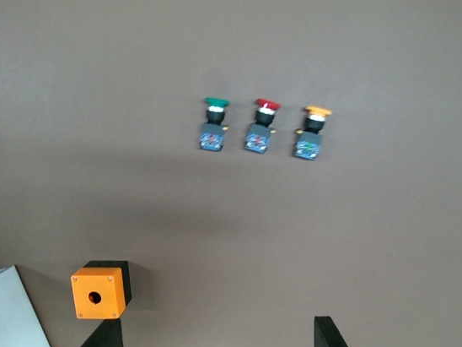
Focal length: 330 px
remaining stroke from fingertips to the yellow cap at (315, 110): 341 millimetres
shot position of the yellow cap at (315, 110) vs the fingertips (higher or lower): higher
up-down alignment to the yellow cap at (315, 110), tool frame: 161 millimetres up
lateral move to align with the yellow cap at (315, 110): 127 millimetres to the right
